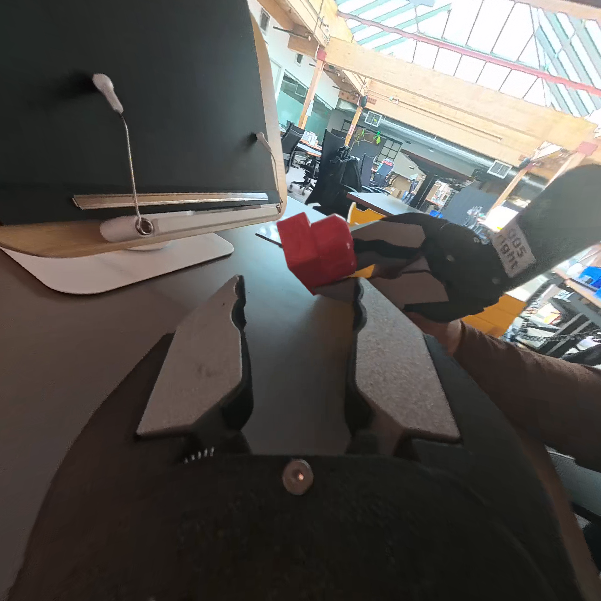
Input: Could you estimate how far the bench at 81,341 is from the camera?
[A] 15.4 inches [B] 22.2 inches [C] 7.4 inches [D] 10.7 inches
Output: [C] 7.4 inches
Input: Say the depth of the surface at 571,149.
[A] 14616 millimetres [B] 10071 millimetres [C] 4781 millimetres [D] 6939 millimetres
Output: [C] 4781 millimetres
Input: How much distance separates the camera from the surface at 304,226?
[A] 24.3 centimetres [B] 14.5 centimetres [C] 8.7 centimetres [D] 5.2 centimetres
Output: [B] 14.5 centimetres
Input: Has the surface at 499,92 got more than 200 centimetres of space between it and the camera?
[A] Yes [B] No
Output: [A] Yes
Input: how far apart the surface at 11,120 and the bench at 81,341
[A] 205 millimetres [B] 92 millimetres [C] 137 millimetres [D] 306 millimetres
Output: [C] 137 millimetres
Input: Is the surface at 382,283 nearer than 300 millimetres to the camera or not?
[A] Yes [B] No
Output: [A] Yes
